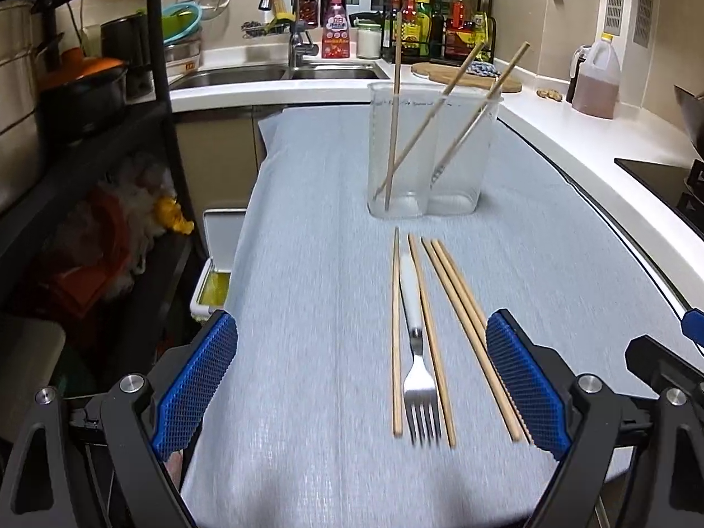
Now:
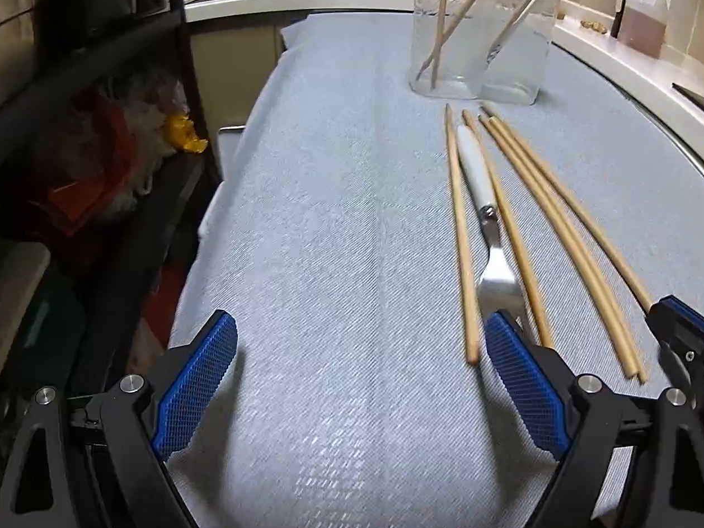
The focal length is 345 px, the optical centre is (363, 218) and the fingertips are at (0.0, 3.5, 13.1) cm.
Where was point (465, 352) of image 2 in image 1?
[393, 428]
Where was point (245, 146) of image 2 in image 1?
[238, 275]
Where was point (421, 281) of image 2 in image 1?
[367, 384]
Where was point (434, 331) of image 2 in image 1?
[374, 416]
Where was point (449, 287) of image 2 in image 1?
[385, 387]
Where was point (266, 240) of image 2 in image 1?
[261, 358]
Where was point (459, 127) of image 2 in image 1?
[403, 256]
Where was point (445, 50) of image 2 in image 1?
[397, 174]
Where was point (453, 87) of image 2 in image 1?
[403, 205]
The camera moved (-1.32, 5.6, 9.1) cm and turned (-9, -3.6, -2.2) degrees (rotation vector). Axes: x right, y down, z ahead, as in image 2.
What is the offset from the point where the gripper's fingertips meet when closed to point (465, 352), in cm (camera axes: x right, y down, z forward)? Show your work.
Same point in image 1: (393, 428)
Lens distortion: large, but it has little effect on this depth
With the camera's turn undone = (393, 428) rotated by (9, 3.6, 2.2) degrees = (405, 362)
Disparity in x = 405 - 465 = -60 px
Pixels from centre = 405 - 363 = 42 px
Depth = (focal length * move right - pixels from centre * move ahead) / disparity = (345 * (-1.32) - 42 * 9.1) / (-60) = (-455.4 - 382.2) / (-60) = -837.6 / (-60) = 14.0 cm
Right of the camera ≈ 4.5 cm
Down from the camera ≈ 5.9 cm
Offset = (right, down, depth) - fingertips = (4.5, 5.9, 14.0) - (0.0, 3.5, 13.1) = (4.5, 2.4, 0.9) cm
Between the fingers? no
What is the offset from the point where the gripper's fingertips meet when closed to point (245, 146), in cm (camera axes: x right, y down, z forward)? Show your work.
Same point in image 1: (238, 275)
Lens distortion: too large to triangulate
Depth ≈ 25.2 cm
Right of the camera ≈ -9.1 cm
Down from the camera ≈ -5.6 cm
Offset = (right, down, depth) - fingertips = (-9.1, -5.6, 25.2) - (0.0, 3.5, 13.1) = (-9.1, -9.1, 12.1) cm
Between the fingers? no
